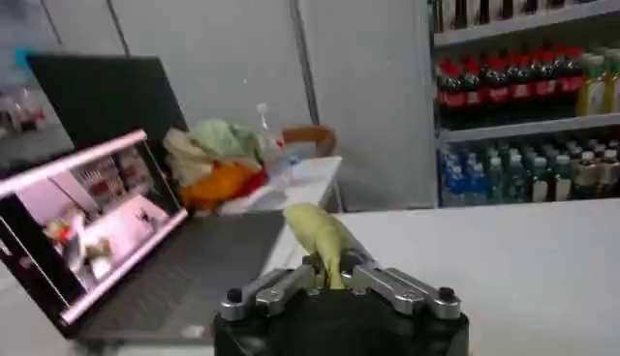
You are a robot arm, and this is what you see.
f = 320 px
**What's the camera depth reading for the spot at pixel (513, 171), in feet?**
4.0 feet

**What's the camera depth reading for the spot at pixel (479, 335), in feet?**
1.1 feet

**What's the camera depth reading for the spot at pixel (558, 86), in feet?**
3.6 feet

**What's the camera depth reading for the spot at pixel (382, 207), in feet?**
6.9 feet

**What's the camera depth reading for the spot at pixel (465, 205), in feet?**
4.4 feet

**What's the camera depth reading for the spot at pixel (46, 320), in feet?**
1.8 feet

